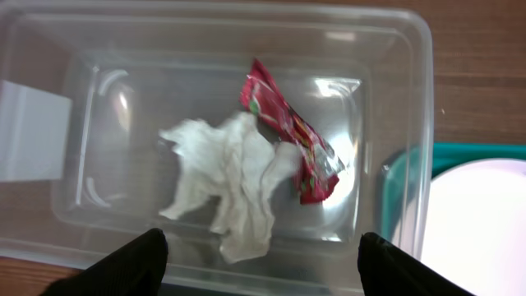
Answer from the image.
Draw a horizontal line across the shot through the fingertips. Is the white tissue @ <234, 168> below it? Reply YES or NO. NO
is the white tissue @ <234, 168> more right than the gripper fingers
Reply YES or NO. NO
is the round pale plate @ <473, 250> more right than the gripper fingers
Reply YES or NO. YES
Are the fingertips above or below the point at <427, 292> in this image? above
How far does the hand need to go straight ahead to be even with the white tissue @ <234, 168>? 146 millimeters
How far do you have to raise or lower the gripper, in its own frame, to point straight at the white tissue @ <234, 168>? down: 55 millimeters
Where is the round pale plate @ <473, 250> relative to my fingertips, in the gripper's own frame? right: 195 millimeters; down: 120 millimeters; forward: 108 millimeters
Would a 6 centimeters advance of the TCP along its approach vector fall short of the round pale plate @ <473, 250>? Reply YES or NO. YES
